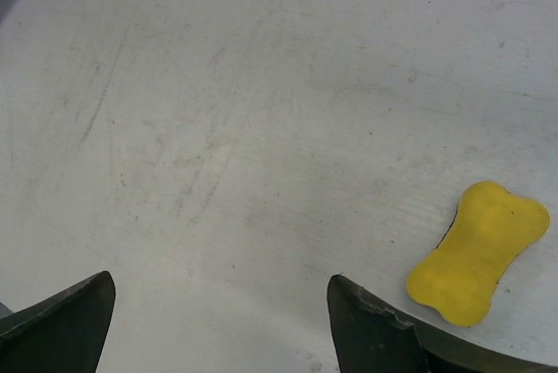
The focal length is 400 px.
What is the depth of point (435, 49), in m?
0.235
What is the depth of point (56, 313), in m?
0.103
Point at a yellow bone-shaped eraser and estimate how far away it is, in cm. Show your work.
Pixel: (478, 254)
Edge pixels: (438, 312), (516, 195)
Apparent size = sqrt((516 - 438)**2 + (312 - 195)**2) = 141 px
Real size ~ 6.9 cm
Distance from the camera = focal length * real size / apparent size = 400 * 6.9 / 141 = 19.6 cm
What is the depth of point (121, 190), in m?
0.332
